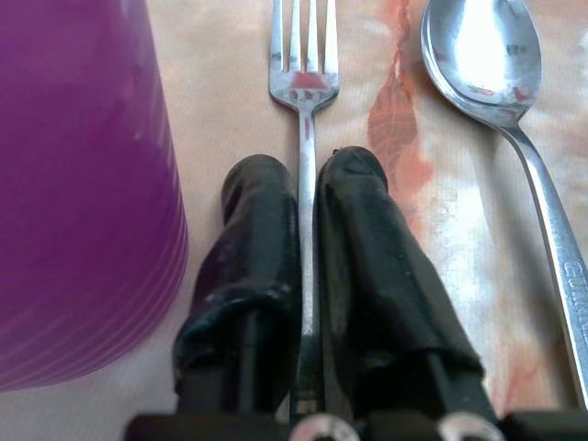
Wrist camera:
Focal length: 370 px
### Estimate depth: point <211, 52>. No need to be exact. Write numbers in words.
thirteen centimetres

### I'd like the distance from the camera to point <315, 69>. No need to be exact. Write numbers in words.
twelve centimetres

### Looking at this photo, is point <248, 22> or point <401, 198> farther from where the picture was taken?
point <248, 22>

### how far is the spoon at <487, 55> from the fork at <305, 83> in real life
No need to be exact. Write numbers in words.
seven centimetres

### what's the real distance point <196, 149> to point <315, 69>
No need to be exact. Write numbers in words.
five centimetres

### Depth reading at the fork at <305, 83>? No need to be exact. Write numbers in words.
twelve centimetres

